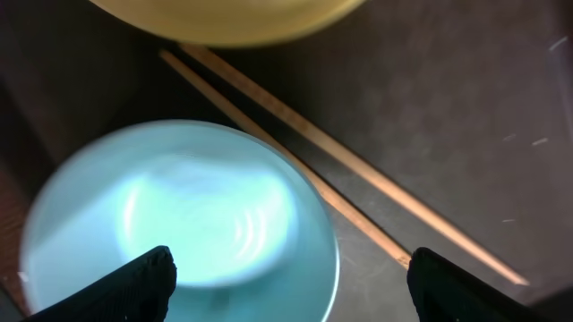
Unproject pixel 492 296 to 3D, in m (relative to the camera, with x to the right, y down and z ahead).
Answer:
(0.044, 0.029, 0.063)

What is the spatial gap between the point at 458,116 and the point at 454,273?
11.7 centimetres

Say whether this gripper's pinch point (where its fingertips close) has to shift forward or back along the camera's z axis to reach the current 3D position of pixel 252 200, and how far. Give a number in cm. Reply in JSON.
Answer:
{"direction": "forward", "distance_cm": 6.1}

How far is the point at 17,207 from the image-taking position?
0.491 ft

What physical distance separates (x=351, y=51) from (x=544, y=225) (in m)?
0.17

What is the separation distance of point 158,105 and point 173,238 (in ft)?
0.23

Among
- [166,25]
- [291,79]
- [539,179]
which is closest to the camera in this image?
[166,25]

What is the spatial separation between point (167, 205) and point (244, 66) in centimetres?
8.3

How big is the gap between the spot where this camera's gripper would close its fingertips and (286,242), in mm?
67

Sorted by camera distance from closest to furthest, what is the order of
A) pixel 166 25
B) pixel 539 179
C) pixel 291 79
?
pixel 166 25 → pixel 291 79 → pixel 539 179

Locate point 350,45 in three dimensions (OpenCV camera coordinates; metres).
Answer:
(0.032, -0.060, 0.150)

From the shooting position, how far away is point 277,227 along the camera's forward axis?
16.0cm

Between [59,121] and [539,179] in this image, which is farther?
[539,179]

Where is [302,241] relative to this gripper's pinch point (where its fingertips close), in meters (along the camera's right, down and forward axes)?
(0.008, 0.010, 0.063)

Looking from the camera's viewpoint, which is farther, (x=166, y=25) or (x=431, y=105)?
(x=431, y=105)

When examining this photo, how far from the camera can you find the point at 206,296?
16.1 centimetres

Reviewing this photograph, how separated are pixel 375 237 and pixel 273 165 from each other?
74 mm

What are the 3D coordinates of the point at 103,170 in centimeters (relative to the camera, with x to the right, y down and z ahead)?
(-8.3, 0.4, 12.9)

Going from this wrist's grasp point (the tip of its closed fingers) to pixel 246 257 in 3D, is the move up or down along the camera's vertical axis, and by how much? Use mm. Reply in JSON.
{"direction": "down", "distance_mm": 20}

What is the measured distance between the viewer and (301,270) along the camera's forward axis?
0.507ft

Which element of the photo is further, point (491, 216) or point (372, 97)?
point (491, 216)

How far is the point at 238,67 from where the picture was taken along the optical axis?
0.15 meters

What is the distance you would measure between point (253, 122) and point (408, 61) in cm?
8.9

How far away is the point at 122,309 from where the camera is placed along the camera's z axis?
0.07 metres

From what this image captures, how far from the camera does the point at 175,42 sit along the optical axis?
5.61 inches

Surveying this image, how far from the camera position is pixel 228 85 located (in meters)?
0.15

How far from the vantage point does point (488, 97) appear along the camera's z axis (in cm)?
16.2
